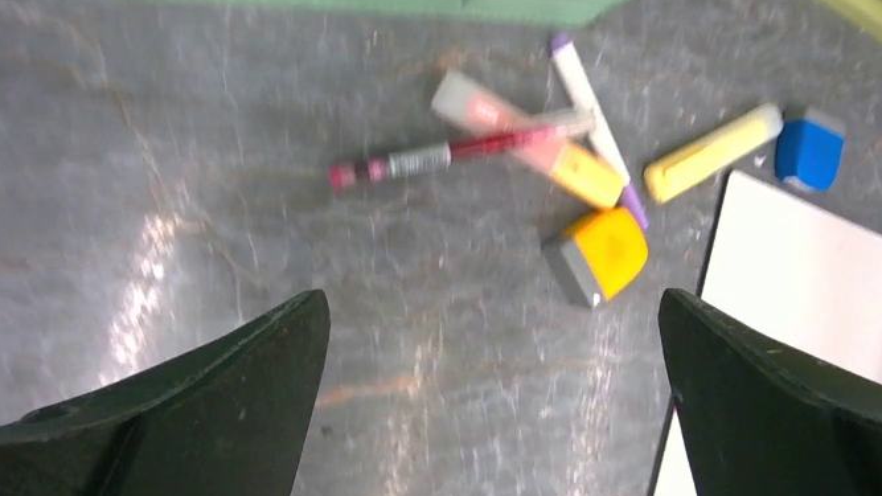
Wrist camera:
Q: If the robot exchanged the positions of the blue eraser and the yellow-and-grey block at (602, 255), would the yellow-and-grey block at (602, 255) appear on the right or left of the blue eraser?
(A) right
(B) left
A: A
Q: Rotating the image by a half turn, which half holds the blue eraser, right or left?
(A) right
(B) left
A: B
